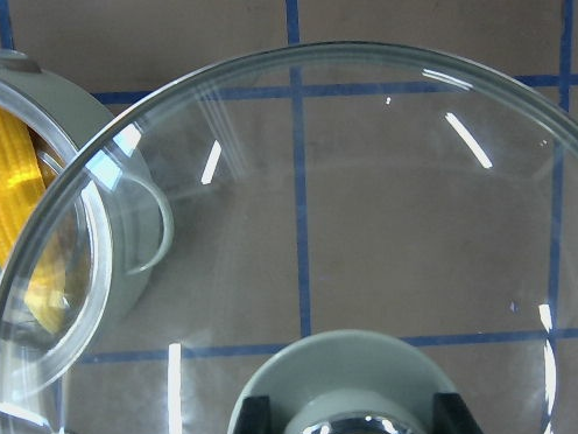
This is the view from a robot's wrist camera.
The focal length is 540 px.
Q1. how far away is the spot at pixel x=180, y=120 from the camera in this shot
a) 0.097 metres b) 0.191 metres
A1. b)

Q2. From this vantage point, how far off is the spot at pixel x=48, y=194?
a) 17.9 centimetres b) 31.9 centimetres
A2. a)

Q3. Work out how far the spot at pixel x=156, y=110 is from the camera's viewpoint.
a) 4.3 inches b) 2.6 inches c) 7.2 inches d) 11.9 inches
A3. c)

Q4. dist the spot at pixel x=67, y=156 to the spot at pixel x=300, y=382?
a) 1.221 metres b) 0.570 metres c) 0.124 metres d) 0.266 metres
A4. d)

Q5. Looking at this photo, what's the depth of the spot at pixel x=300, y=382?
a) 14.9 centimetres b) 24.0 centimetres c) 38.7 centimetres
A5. a)

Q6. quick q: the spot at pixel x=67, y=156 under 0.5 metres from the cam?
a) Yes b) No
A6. a)

